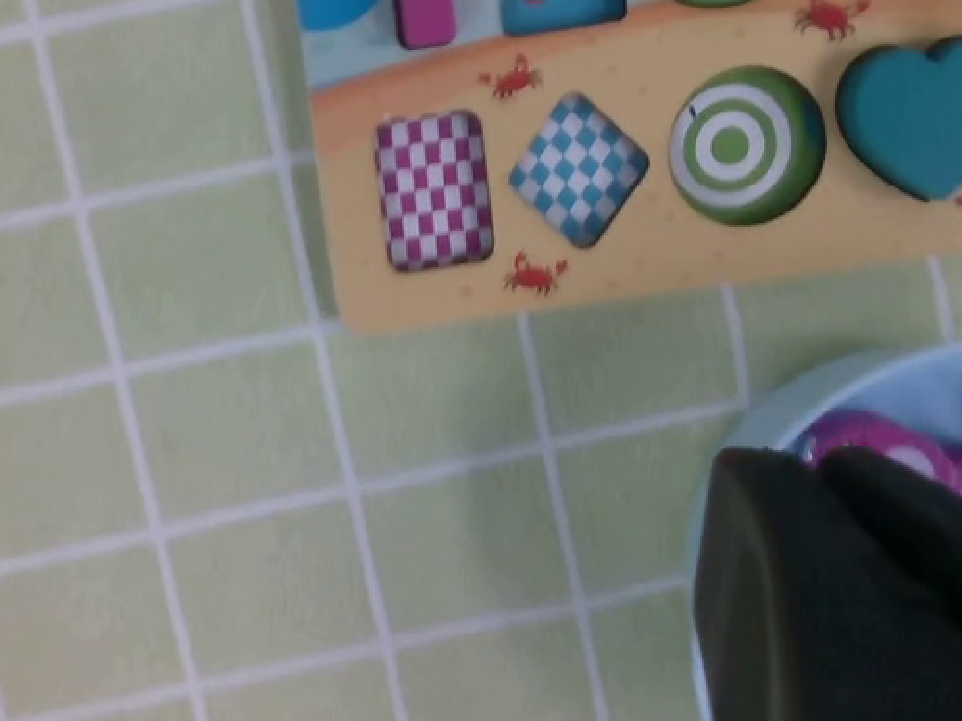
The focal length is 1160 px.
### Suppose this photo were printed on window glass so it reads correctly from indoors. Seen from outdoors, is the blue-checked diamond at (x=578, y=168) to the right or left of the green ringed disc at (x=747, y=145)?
right

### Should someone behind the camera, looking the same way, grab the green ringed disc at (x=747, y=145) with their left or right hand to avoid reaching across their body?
right

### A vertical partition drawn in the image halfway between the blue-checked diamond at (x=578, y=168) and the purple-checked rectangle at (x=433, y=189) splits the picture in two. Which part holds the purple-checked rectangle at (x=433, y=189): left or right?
left

